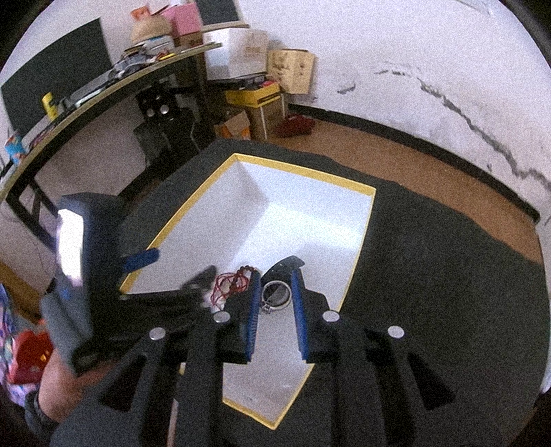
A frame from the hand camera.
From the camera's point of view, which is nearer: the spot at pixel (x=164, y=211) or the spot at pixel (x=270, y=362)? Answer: the spot at pixel (x=270, y=362)
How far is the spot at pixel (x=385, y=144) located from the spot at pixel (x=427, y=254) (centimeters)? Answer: 126.3 cm
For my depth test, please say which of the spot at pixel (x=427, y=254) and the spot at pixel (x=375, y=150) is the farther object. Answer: the spot at pixel (x=375, y=150)
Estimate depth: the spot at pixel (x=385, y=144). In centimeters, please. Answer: 128.0 cm
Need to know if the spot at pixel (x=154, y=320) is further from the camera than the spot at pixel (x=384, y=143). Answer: nope
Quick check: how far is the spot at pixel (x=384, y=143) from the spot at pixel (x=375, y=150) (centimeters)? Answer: 15.7 cm
